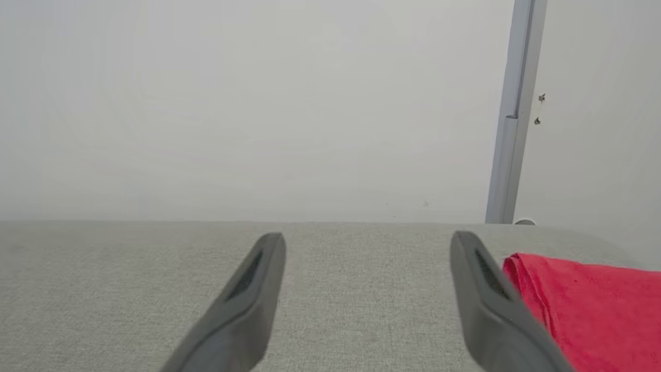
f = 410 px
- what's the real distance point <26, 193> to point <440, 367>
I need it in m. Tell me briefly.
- They're about 0.721 m apart.
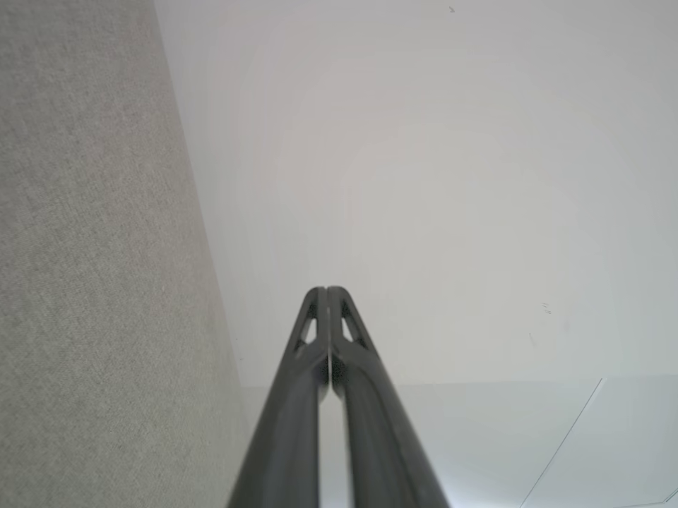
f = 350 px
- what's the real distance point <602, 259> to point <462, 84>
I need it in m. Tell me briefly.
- They're about 0.389 m apart.
